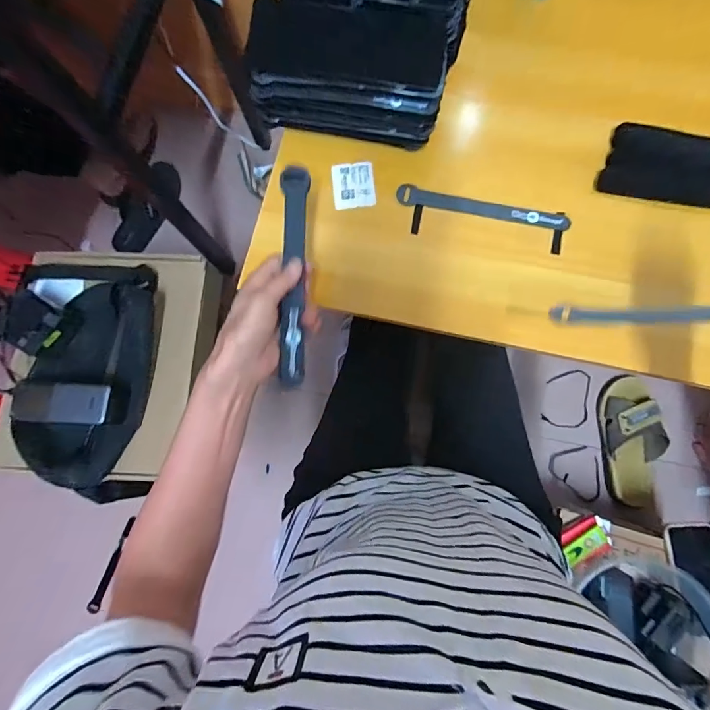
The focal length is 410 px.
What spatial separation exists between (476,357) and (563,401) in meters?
0.467

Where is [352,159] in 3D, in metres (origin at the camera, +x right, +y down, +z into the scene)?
(-0.002, -0.240, 0.487)

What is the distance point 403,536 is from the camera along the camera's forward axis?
0.316 m

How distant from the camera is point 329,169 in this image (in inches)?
18.97

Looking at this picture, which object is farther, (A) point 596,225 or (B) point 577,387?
(B) point 577,387

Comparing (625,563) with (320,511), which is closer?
(320,511)

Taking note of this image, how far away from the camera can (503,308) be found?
454mm

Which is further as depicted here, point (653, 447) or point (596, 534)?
point (653, 447)

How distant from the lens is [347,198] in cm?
47.8

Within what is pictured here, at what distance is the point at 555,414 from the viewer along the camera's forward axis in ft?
2.975

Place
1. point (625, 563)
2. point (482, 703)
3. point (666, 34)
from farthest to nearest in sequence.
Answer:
point (625, 563)
point (666, 34)
point (482, 703)

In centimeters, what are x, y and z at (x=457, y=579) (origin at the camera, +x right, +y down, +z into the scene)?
(6.6, 14.1, 27.0)

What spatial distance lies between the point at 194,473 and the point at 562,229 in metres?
0.451

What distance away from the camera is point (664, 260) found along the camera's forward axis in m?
0.417

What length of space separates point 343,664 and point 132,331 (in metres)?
0.542

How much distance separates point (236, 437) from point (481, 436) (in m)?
0.346

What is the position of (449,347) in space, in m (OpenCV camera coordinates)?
(0.135, -0.014, 0.579)

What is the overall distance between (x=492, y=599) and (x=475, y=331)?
0.916ft

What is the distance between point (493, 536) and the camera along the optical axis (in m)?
0.322

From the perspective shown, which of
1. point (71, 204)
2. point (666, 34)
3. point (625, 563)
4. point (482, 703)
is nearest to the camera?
point (482, 703)

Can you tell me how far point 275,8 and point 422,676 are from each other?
624mm

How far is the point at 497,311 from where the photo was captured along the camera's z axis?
456mm

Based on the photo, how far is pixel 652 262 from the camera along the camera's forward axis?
42.2cm
